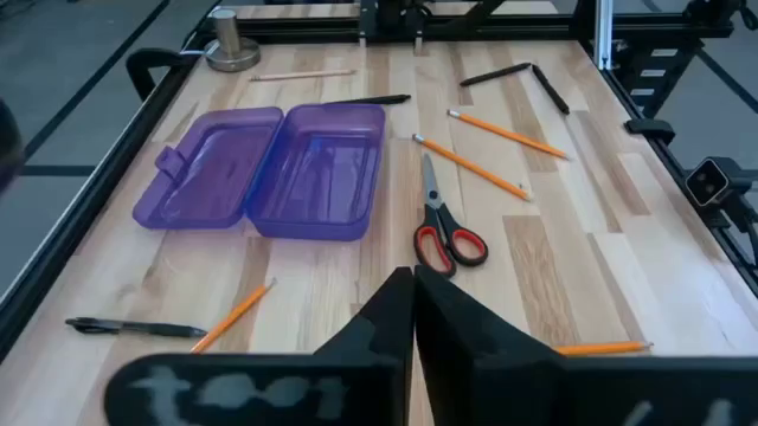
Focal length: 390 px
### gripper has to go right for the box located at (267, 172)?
No.

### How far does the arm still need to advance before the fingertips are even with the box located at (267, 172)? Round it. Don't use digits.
Fifteen inches.

